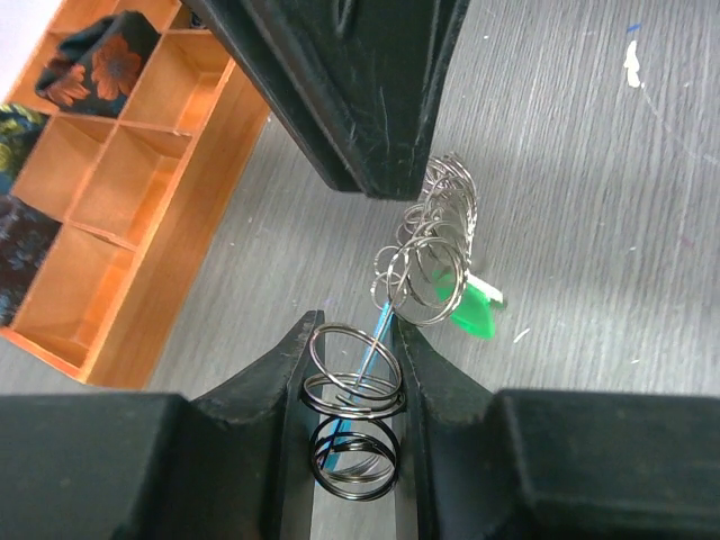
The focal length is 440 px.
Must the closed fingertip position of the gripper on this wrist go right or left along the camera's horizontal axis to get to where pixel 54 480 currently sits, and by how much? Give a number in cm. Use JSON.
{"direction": "left", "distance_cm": 1.9}

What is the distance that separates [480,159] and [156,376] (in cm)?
25.7

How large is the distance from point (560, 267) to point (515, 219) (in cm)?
3.6

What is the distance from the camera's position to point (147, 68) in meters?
0.34

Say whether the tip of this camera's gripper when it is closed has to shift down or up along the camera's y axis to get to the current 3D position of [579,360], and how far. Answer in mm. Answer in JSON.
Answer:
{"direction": "down", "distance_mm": 26}

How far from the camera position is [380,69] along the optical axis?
0.277 ft

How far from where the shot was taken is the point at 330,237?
11.33 inches

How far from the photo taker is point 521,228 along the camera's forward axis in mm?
245

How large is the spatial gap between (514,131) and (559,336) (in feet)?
0.41

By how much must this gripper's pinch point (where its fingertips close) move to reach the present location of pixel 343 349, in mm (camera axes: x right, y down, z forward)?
(-7, 28, 110)

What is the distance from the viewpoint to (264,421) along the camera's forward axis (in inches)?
2.45

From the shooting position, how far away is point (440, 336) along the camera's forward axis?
24.2 cm

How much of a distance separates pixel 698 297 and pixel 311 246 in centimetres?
21.1

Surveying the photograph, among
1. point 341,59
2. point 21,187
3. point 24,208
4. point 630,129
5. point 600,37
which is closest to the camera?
point 341,59

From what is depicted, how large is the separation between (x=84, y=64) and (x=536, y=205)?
324 millimetres

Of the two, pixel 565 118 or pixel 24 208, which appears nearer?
pixel 565 118

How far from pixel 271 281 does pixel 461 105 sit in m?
0.17

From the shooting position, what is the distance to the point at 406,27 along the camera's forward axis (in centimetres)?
8.3

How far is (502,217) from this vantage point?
0.25 metres

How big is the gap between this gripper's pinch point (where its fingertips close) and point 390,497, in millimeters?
125

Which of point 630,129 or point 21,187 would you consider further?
point 21,187

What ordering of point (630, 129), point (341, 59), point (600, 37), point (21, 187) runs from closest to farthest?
point (341, 59) → point (630, 129) → point (600, 37) → point (21, 187)

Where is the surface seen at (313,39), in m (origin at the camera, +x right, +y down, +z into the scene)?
(-0.008, -0.041, 0.078)

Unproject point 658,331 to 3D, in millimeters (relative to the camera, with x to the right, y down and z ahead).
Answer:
(140, 28, 206)

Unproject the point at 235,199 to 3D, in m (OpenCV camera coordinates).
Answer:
(-0.093, -0.054, 0.328)

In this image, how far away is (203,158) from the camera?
297mm

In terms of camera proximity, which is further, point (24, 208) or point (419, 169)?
point (24, 208)
